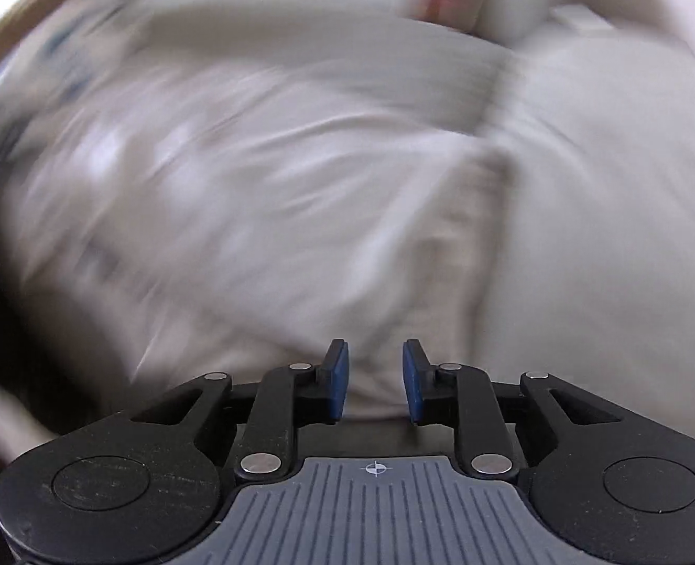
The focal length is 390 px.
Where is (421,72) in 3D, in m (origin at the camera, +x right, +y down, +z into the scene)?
(0.085, -0.250, 0.412)

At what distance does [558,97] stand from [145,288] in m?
0.439

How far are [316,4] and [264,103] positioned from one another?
0.310 m

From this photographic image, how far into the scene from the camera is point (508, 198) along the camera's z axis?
0.292 meters

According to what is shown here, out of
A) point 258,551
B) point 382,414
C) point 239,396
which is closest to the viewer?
point 258,551

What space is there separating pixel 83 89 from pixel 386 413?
46.7 centimetres

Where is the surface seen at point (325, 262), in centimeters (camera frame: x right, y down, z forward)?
(-1.4, -1.3, 25.3)

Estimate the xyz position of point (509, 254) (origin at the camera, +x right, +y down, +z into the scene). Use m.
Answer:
(0.113, -0.019, 0.256)

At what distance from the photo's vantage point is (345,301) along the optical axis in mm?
236

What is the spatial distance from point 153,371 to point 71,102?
1.138 ft

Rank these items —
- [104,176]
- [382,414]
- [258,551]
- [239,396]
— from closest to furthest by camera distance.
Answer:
[258,551] → [239,396] → [382,414] → [104,176]

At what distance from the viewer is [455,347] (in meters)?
0.227

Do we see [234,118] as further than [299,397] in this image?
Yes

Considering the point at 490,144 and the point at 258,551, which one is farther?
the point at 490,144

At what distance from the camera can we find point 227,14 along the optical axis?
1.600 feet

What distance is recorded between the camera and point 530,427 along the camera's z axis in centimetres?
7.4

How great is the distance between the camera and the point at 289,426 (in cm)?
7.1

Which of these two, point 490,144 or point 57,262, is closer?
point 57,262

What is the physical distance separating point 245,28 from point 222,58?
98 millimetres

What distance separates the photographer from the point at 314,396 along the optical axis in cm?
8.9

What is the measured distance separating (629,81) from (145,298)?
0.527 metres

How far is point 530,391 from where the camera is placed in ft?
0.262

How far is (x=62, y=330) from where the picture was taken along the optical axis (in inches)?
8.19
